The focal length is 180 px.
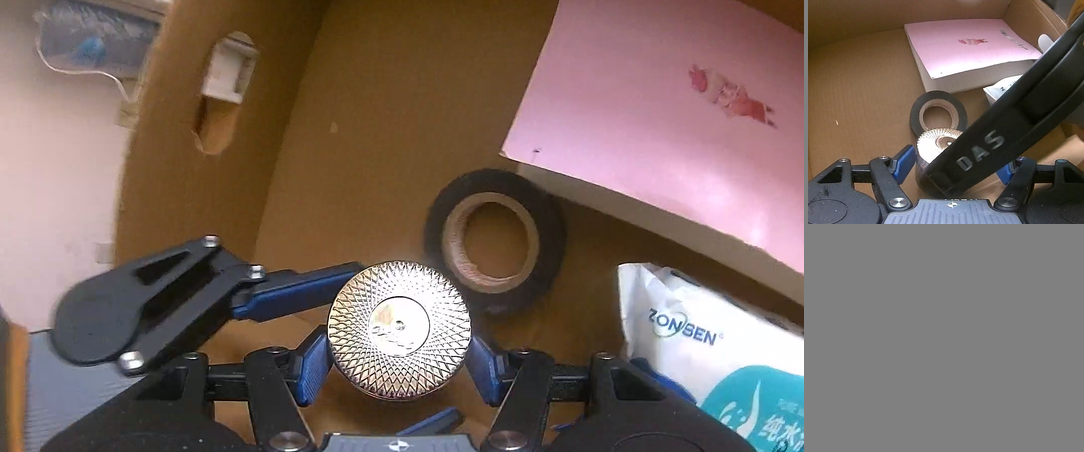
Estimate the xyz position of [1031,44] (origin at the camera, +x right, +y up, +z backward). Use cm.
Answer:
(15.3, 12.3, -29.2)

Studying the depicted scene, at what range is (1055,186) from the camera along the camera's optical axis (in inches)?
2.61

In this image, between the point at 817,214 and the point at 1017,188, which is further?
the point at 1017,188

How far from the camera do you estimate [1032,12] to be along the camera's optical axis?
27.1cm

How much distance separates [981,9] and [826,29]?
27.0 cm

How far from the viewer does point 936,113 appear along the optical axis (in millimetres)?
215

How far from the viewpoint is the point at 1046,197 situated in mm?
60

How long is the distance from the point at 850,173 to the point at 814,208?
0.114ft

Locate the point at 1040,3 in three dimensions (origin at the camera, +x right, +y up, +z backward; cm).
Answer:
(16.2, 18.9, -24.9)

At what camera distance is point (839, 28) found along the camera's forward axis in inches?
8.78

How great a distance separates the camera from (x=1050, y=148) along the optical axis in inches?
9.06

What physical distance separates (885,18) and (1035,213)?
11.58 inches

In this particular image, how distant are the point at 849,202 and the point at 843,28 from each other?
262 millimetres

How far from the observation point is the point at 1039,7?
0.253m

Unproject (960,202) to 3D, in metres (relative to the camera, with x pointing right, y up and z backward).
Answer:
(0.005, -0.036, -0.067)

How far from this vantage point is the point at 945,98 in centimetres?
20.8

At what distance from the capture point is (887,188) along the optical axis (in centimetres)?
7.7

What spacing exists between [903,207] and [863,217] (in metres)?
0.016

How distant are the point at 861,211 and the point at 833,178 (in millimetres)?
41
